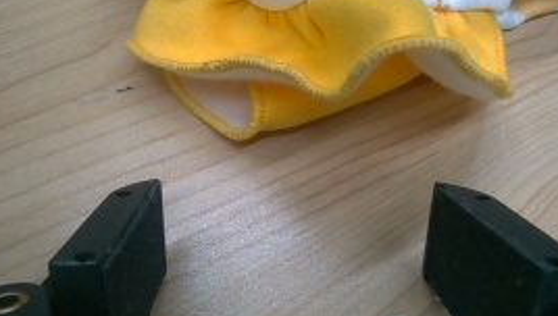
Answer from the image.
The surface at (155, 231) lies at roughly 0.084 meters from the camera.
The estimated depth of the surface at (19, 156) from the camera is 0.118 meters.
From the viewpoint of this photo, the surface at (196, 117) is 0.128 meters away.
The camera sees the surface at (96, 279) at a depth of 0.061 meters.
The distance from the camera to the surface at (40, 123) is 0.125 meters.
